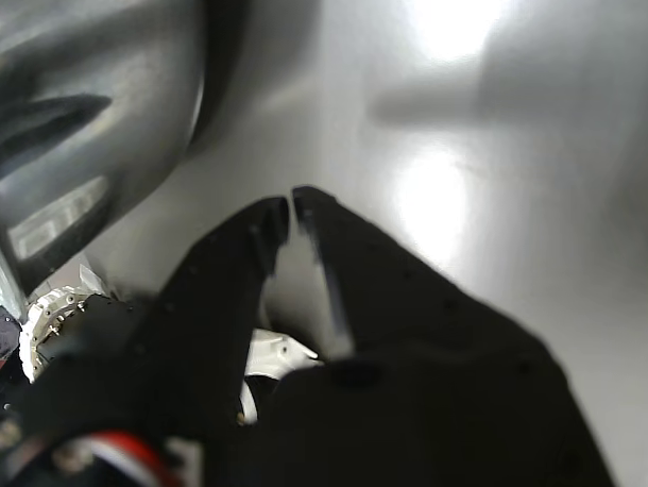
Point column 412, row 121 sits 0.13m from the camera.
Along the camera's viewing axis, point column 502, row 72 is 0.10m out.
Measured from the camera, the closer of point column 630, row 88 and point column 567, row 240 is point column 630, row 88.
